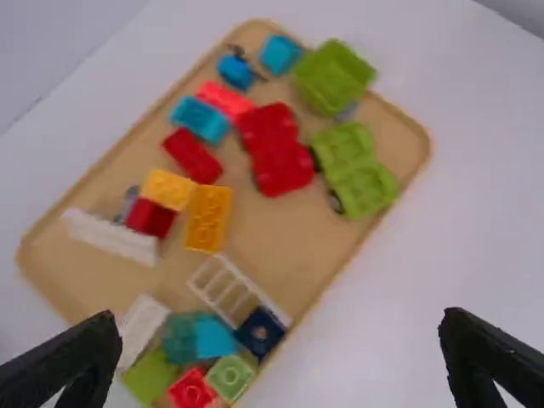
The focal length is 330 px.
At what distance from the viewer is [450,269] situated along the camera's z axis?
326mm

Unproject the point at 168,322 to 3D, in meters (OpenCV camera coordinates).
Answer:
(-0.105, 0.110, 0.314)

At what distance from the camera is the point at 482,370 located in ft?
0.251

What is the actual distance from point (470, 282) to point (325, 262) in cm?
14.3

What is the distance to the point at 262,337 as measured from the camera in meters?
0.272

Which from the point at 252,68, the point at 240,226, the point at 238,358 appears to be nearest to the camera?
the point at 238,358

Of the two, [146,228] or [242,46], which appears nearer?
[146,228]

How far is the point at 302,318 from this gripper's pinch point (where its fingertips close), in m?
0.234

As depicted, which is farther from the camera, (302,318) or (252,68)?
(252,68)

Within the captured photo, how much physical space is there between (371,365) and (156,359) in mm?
198

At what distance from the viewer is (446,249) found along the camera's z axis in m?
0.331

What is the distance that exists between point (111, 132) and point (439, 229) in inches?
14.71

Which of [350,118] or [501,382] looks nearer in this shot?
[501,382]

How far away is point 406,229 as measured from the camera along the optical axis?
338 mm

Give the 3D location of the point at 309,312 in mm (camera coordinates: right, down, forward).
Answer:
(29, 101, 319)

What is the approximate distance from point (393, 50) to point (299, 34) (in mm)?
115

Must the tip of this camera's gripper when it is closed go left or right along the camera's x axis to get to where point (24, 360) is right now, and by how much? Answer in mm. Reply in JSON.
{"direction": "left", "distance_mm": 51}

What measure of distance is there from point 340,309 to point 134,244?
20.8cm

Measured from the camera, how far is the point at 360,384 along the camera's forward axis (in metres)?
0.304

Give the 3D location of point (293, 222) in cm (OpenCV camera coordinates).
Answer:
(1.5, 1.5, 34.2)

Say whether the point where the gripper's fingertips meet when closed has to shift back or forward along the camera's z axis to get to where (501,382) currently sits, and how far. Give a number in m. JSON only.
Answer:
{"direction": "back", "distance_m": 0.025}

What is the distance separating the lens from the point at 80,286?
33.3 cm

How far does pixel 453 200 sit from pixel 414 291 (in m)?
0.104

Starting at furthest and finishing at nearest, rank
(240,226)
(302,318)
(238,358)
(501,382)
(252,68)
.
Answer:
(252,68) > (240,226) > (302,318) > (238,358) > (501,382)

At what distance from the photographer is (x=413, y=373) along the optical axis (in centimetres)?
30.4

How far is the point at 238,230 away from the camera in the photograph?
1.121ft

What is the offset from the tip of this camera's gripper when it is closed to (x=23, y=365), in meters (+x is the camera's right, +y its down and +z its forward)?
(-0.050, -0.004, -0.031)
